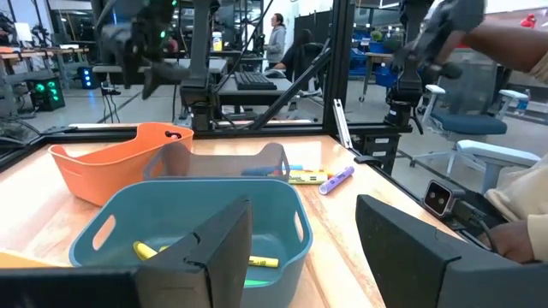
Distance from the claw tips to the teal bin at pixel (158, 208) is estimated at 27.7 cm.
Along its own axes, the gripper should go toward the yellow marker at pixel (265, 262) by 2.3 cm left and 16.6 cm down.
Right now, the purple marker at pixel (337, 179) is 41.6 cm from the gripper tips.
The fingertips would draw even with the yellow marker at pixel (265, 262) after a forward move of 16.0 cm.
